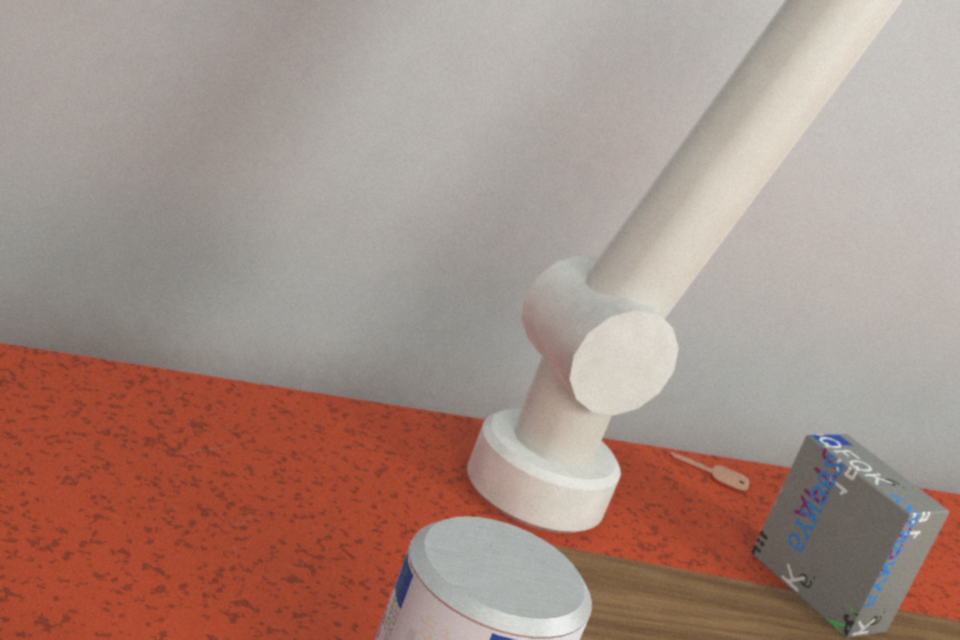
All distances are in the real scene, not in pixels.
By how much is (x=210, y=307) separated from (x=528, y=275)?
8.91 inches

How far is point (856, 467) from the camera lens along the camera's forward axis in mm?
779

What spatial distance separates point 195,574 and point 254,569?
0.03 m

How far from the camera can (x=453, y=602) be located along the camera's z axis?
45.9 cm

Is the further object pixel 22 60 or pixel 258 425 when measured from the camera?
pixel 22 60

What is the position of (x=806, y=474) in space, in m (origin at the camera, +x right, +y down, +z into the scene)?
(0.184, 0.087, 0.799)

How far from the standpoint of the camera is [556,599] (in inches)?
18.75

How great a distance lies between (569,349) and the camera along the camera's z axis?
2.408ft

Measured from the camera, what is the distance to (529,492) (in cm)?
76.3

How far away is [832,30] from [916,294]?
1.552 ft

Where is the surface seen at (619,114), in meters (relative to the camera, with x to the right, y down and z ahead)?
(0.096, -0.142, 0.982)

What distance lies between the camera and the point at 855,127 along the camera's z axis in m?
1.04

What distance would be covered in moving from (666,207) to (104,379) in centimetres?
31.4

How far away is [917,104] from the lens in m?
1.05

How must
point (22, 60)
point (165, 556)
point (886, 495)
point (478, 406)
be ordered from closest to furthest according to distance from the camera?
point (165, 556), point (886, 495), point (22, 60), point (478, 406)

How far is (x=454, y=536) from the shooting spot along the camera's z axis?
492 millimetres
